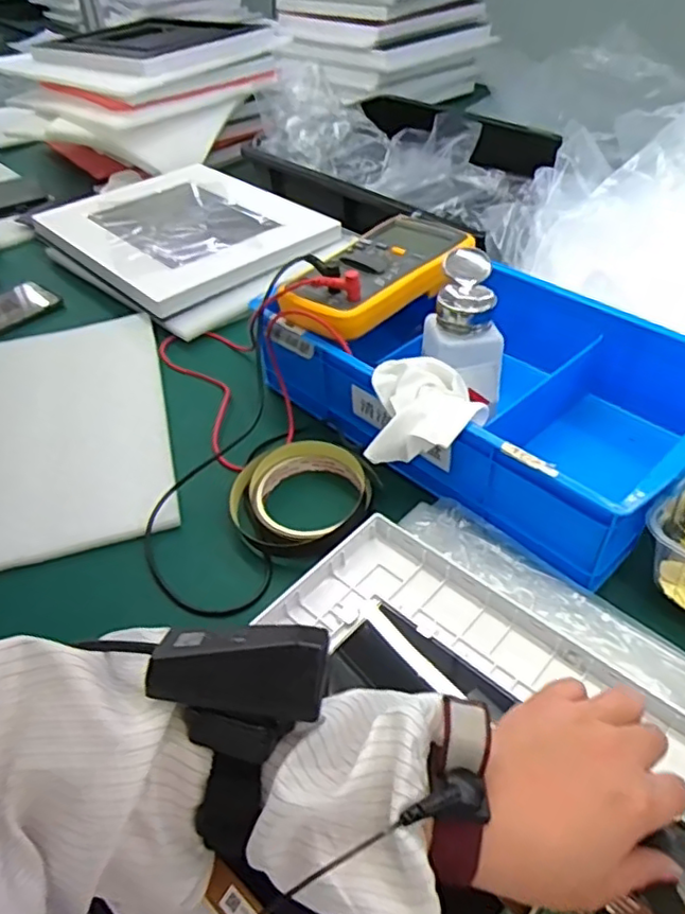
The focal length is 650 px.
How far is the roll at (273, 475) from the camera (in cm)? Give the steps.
Endpoints: (228, 498), (372, 498)
Physical span ~ 10.7 cm
Apparent span = 372 - 228 = 144 px
Distance = focal length * physical span / apparent span = 650 * 10.7 / 144 = 48.3 cm
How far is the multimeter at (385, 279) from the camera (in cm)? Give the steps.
Endpoints: (303, 329), (450, 226)
Physical span ~ 15.0 cm
Apparent span = sqrt((450 - 303)**2 + (329 - 226)**2) = 179 px
Distance = focal length * physical span / apparent span = 650 * 15.0 / 179 = 54.5 cm
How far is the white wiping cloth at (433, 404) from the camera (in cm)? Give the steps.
Endpoints: (363, 455), (487, 409)
Physical span ~ 9.0 cm
Apparent span = sqrt((487 - 363)**2 + (455 - 409)**2) = 132 px
Distance = focal length * physical span / apparent span = 650 * 9.0 / 132 = 44.3 cm
